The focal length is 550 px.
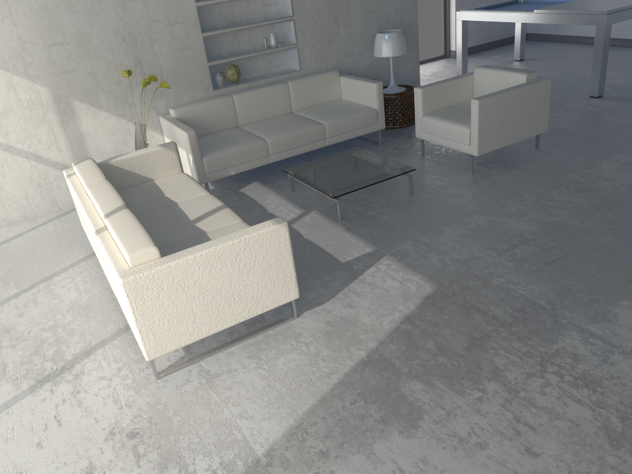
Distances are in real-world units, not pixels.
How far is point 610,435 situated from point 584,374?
0.33 meters

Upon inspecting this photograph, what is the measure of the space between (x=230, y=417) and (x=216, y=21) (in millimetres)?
3946

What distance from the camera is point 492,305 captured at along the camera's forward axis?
9.19 ft

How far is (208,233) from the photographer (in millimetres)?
3089

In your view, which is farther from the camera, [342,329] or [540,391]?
[342,329]

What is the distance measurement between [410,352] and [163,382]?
1167mm

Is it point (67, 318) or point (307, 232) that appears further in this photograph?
point (307, 232)

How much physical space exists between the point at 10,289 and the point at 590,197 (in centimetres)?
393

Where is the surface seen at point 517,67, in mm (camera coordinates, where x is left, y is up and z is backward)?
(-2727, 2293, -7407)

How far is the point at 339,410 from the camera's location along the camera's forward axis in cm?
229

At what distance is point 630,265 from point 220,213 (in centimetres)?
233

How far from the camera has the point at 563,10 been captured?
18.8 feet

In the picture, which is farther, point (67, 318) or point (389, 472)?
point (67, 318)

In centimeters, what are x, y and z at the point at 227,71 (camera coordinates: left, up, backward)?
(84, 156, -517)

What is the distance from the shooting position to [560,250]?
10.4 feet

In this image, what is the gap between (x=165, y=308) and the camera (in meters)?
2.44

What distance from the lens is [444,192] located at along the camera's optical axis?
13.5 ft

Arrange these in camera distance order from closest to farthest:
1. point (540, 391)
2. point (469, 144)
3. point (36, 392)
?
point (540, 391), point (36, 392), point (469, 144)

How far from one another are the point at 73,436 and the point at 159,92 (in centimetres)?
330

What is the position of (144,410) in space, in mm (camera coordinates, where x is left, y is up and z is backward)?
(762, -770, -2434)

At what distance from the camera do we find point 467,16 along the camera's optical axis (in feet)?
22.5

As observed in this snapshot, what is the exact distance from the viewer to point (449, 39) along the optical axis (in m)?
8.43

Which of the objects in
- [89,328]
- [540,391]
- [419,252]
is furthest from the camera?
[419,252]
